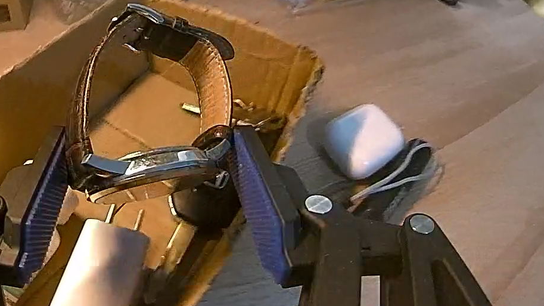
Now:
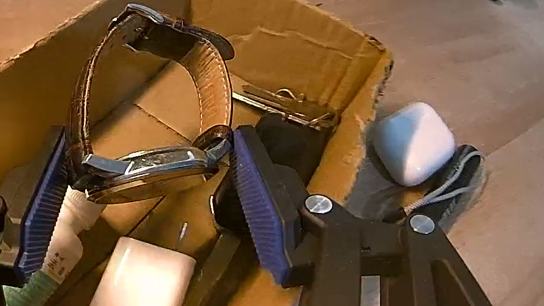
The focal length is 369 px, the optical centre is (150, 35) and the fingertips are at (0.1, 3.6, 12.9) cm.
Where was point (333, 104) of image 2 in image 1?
[280, 109]
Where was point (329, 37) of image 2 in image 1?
[268, 51]
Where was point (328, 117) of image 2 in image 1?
[272, 120]
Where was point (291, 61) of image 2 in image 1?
[239, 74]
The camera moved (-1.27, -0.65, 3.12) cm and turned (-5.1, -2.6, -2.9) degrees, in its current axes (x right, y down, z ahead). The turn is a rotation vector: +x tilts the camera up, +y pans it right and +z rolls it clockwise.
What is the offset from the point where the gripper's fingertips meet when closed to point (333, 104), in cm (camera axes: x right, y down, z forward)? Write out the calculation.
Same point in image 1: (280, 109)
Lens distortion: too large to triangulate
Depth by eye ≈ 18.0 cm
Right of the camera ≈ 10.0 cm
Down from the camera ≈ 3.8 cm
From the fingertips = (right, down, depth) - fingertips = (10.0, 3.8, 18.0) - (0.1, 3.6, 12.9) = (9.9, 0.2, 5.1) cm
Between the fingers? no
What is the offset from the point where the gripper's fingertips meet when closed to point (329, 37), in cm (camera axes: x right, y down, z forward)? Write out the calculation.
Same point in image 1: (268, 51)
Lens distortion: too large to triangulate
Depth by eye ≈ 16.7 cm
Right of the camera ≈ 8.8 cm
Down from the camera ≈ 0.1 cm
From the fingertips = (right, down, depth) - fingertips = (8.8, 0.1, 16.7) - (0.1, 3.6, 12.9) = (8.7, -3.5, 3.8) cm
Between the fingers? no
